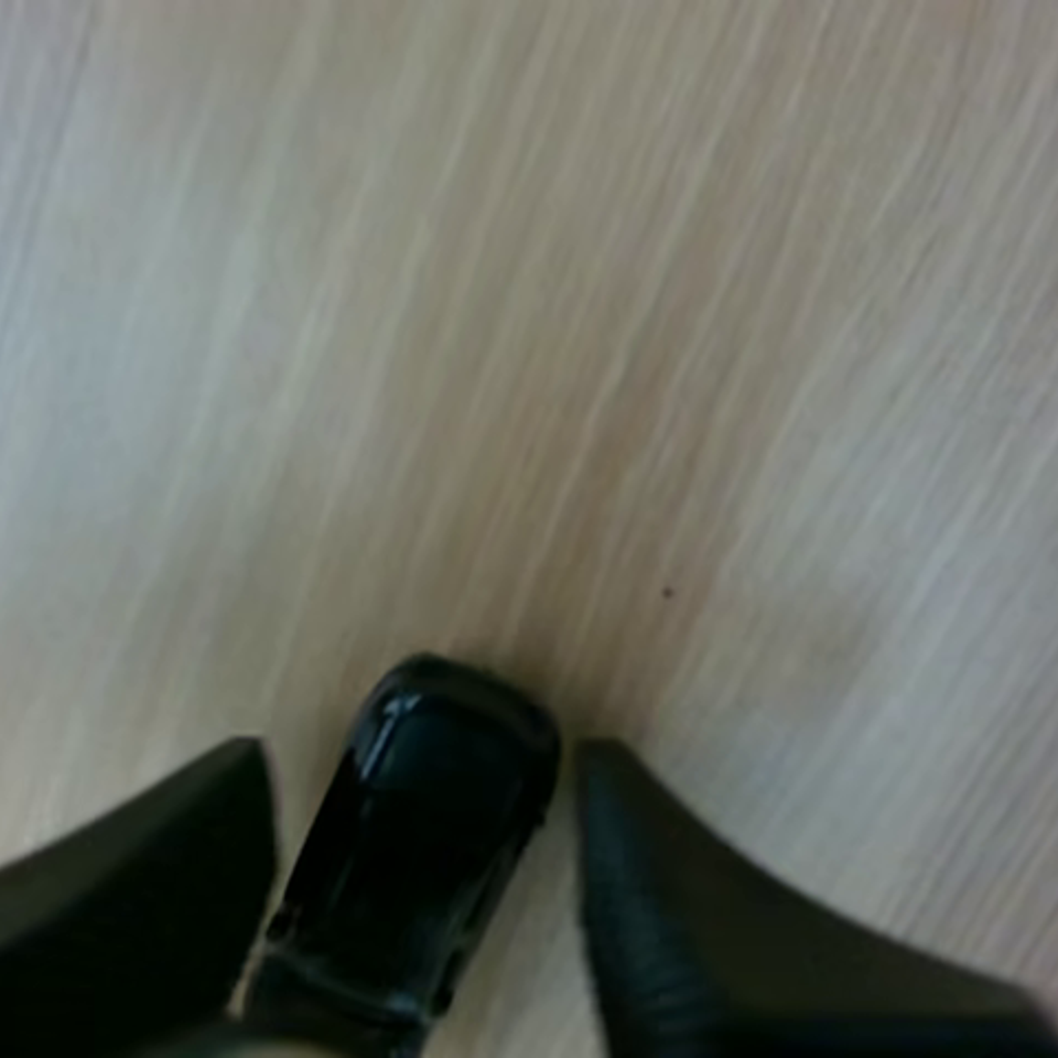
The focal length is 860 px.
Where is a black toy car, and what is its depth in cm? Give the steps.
Position in the image: (437, 799)
Endpoints: (313, 822), (497, 901)
Span in pixels = sqrt((497 - 313)**2 + (901 - 822)**2) = 200 px
Real span ~ 2.7 cm
Distance from the camera = focal length * real span / span in pixels = 860 * 2.7 / 200 = 11.6 cm
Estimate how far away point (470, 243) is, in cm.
11.4
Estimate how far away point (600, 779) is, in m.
0.10
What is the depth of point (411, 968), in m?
0.11
